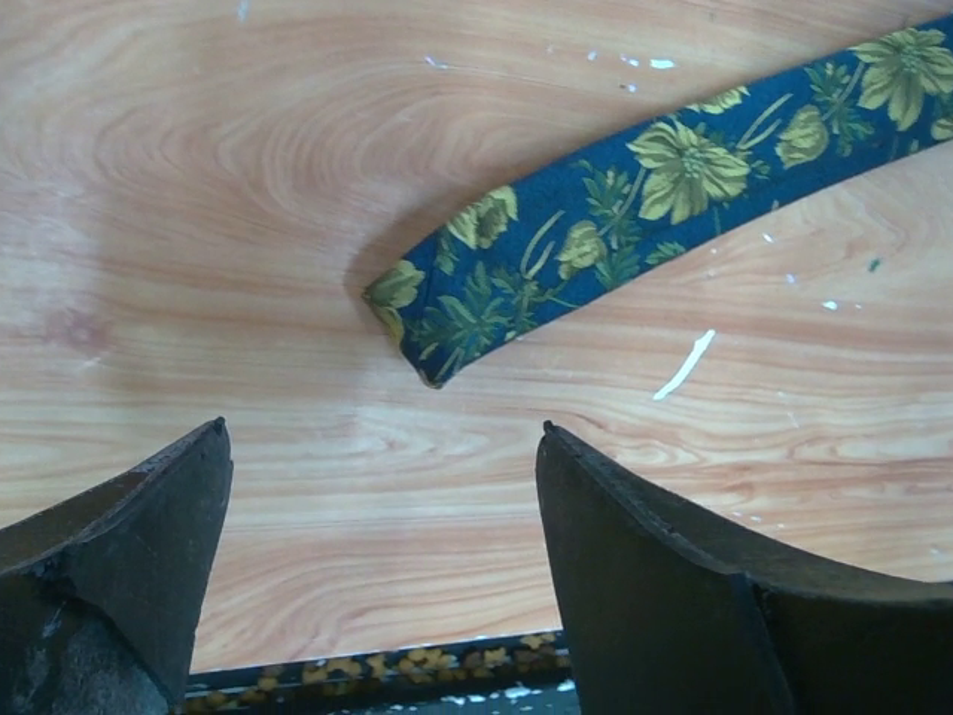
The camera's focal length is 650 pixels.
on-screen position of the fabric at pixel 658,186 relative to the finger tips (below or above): Above.
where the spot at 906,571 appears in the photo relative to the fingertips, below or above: Below.
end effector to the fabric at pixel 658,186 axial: 9.0 centimetres.
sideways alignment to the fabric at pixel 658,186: Right 8.6 centimetres.
